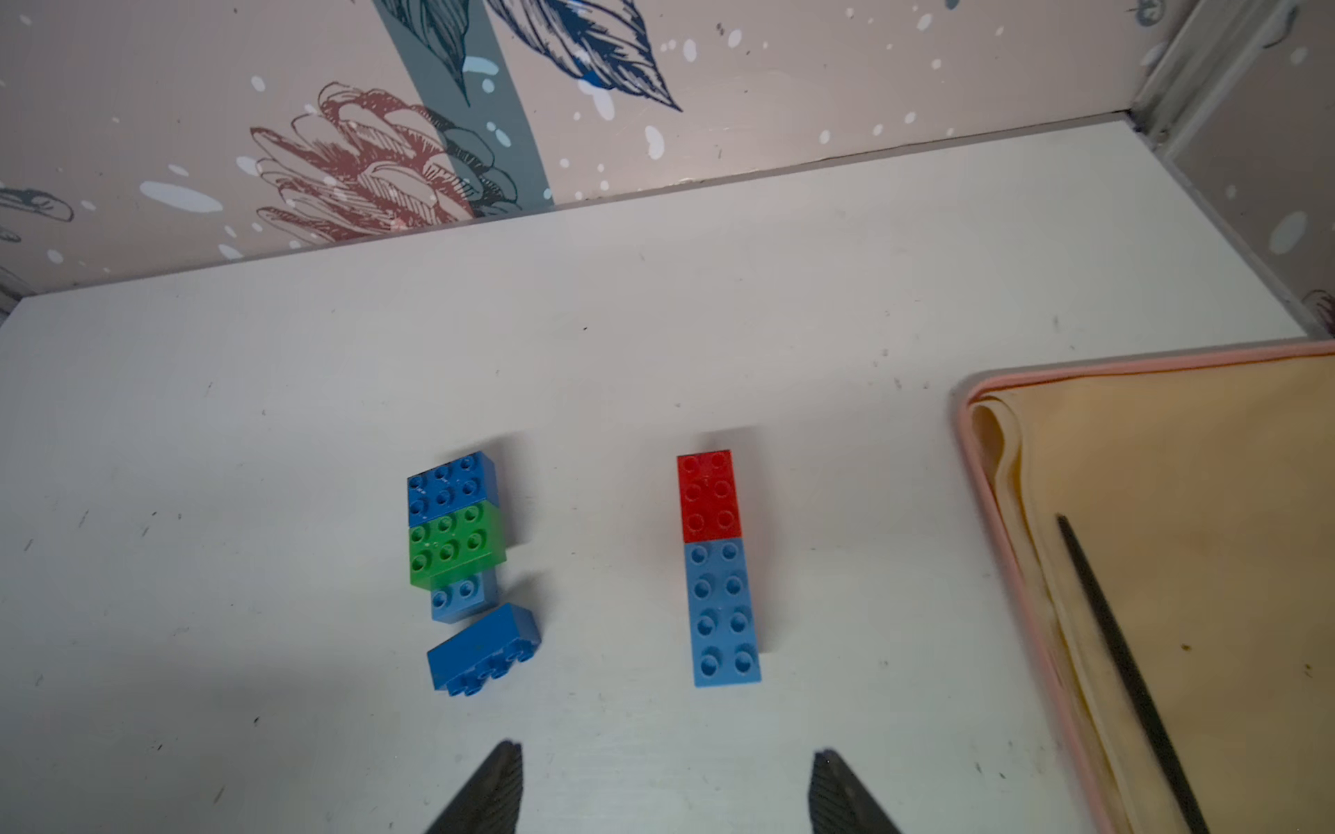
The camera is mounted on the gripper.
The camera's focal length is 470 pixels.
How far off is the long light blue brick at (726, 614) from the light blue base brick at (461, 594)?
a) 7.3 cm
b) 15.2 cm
b
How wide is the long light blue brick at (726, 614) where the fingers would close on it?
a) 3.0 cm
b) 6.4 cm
a
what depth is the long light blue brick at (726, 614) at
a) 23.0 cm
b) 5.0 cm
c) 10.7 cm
a
